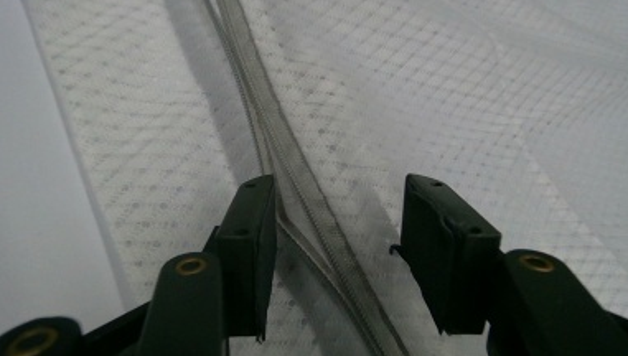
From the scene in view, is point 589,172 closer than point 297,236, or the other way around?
point 297,236

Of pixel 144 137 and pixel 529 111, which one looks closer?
pixel 144 137

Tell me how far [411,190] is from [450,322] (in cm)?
3.2

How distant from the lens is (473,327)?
7.4cm

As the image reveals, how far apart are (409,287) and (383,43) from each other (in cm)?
11.1

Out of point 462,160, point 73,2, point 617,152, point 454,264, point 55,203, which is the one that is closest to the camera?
point 454,264

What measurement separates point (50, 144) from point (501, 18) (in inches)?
8.91

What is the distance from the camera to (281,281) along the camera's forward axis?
3.92 inches

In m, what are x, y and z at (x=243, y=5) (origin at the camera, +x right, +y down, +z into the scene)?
(-0.029, -0.071, 0.147)

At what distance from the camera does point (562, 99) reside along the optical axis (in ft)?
0.65

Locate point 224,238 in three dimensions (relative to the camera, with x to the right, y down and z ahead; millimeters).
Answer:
(-17, 12, 69)

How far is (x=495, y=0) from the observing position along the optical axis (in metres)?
0.21

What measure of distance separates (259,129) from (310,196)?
30mm

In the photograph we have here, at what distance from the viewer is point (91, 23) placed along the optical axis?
12.9 centimetres

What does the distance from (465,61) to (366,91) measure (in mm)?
63

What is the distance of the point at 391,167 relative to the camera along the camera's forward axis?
0.14m

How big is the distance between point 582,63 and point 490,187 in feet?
0.39

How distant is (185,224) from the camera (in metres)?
0.12

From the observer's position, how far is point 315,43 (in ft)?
0.50

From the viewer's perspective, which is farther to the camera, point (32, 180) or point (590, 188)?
point (590, 188)

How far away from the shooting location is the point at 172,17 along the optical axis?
140 millimetres

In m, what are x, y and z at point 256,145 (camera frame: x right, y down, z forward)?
(-0.019, -0.011, 0.119)

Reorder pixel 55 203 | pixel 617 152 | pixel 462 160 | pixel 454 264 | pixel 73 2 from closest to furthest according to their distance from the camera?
pixel 454 264 < pixel 55 203 < pixel 73 2 < pixel 462 160 < pixel 617 152
